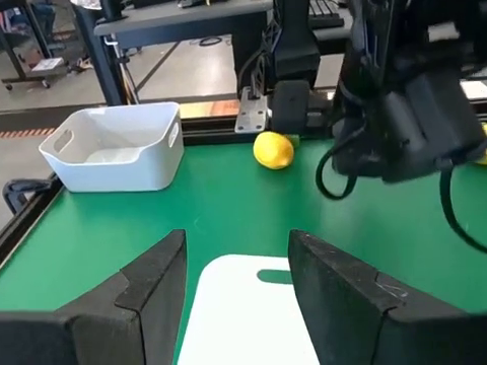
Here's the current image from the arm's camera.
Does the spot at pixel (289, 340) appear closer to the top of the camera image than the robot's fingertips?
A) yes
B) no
B) no
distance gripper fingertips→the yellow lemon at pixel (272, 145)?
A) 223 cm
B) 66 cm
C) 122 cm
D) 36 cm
D) 36 cm
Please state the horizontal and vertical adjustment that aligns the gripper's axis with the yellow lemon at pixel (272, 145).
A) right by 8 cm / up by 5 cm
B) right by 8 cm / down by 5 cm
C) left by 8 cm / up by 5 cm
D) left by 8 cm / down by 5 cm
B) right by 8 cm / down by 5 cm
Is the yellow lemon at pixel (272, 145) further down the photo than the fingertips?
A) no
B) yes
A) no
